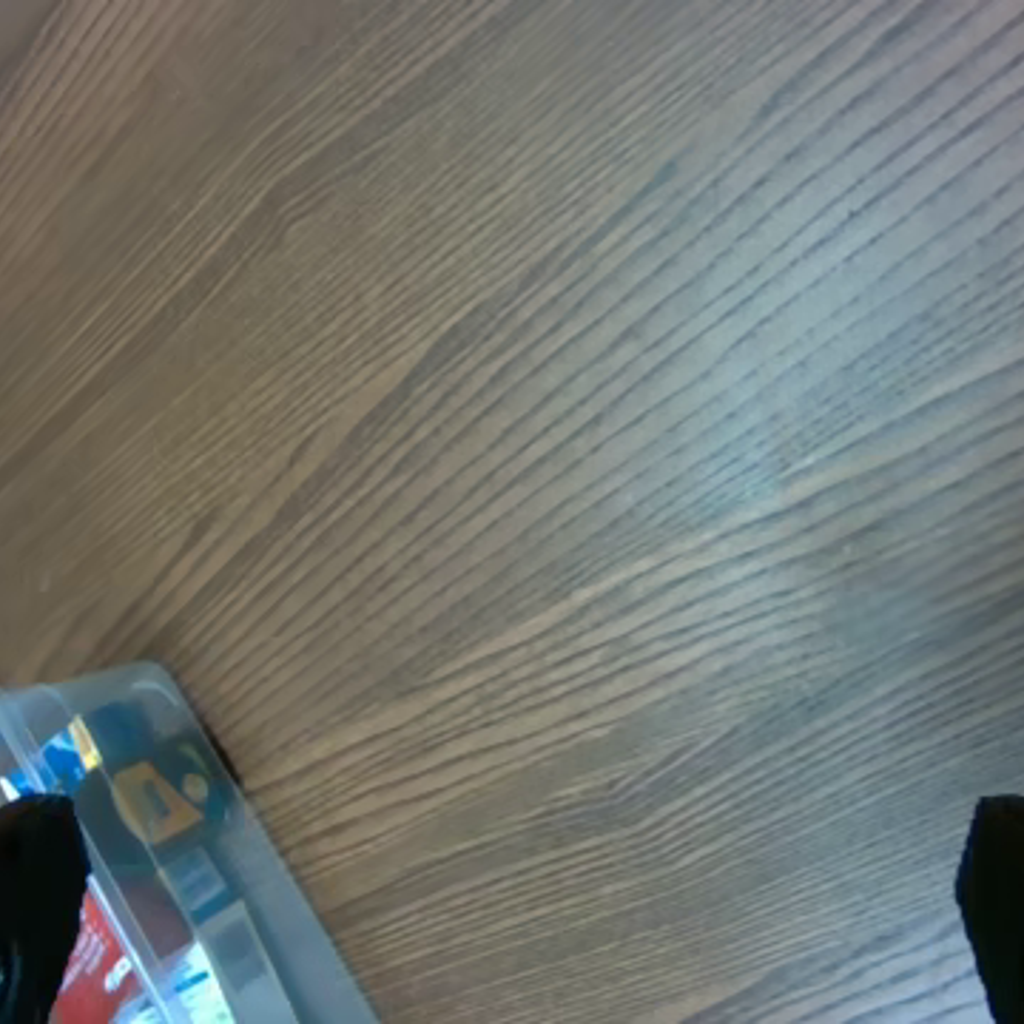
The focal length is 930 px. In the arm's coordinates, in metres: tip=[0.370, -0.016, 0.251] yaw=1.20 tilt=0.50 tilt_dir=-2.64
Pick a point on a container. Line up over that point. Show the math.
Container: pixel (206, 951)
Going straight down, the gripper lands at: (791, 525)
Offset right in the picture ≈ -0.226 m
Offset up in the picture ≈ -0.188 m
Picture right, in the arm's axes = (cos(yaw), sin(yaw)) = (cos(1.20), sin(1.20)) = (0.362, 0.932)
Picture up, in the arm's axes = (-sin(yaw), cos(yaw)) = (-0.932, 0.362)
Move = offset right * picture right + offset up * picture up = -0.226 * (0.362, 0.932) + (-0.188) * (-0.932, 0.362) = (0.093, -0.279) m
New position = tip + move = (0.370, -0.016) + (0.093, -0.279) = (0.463, -0.295) m
Distance to move = sqrt(0.093^2 + (-0.279)^2) = 0.294 m
Lined up already (within 0.02 m)? 0.294 >= 0.02, so no
